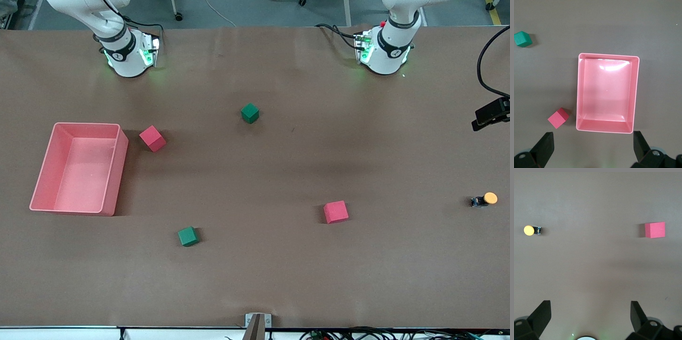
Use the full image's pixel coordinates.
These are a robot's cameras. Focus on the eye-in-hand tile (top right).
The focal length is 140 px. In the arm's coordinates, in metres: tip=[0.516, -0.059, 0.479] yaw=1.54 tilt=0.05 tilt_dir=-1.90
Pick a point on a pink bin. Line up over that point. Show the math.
Pink bin: pixel (581, 91)
Spot straight below the gripper: (604, 86)
Error right in the picture: about -0.101 m
Error up in the picture: about -0.013 m
Picture right, in the arm's axes = (cos(yaw), sin(yaw)) = (cos(1.54), sin(1.54)) = (0.031, 1.000)
Picture up, in the arm's axes = (-sin(yaw), cos(yaw)) = (-1.000, 0.031)
Move = error right * picture right + error up * picture up = -0.101 * (0.031, 1.000) + (-0.013) * (-1.000, 0.031) = (0.010, -0.101) m
New position = tip + move = (0.516, -0.059) + (0.010, -0.101) = (0.526, -0.160) m
Length of the move = sqrt(0.010^2 + (-0.101)^2) = 0.101 m
Lined up before moving (within 0.02 m)? 0.101 >= 0.02, so no
